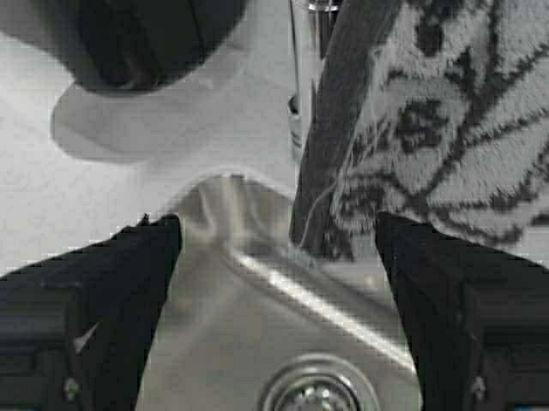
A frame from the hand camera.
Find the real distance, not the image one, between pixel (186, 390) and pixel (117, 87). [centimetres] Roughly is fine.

About 27 cm.

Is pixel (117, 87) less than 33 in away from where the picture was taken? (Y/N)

Y.

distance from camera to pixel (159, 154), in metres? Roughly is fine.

About 0.47 m.

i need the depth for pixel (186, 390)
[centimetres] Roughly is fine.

About 48 cm.

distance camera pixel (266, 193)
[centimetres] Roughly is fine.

About 43 cm.

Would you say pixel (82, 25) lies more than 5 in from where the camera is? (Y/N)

Y.

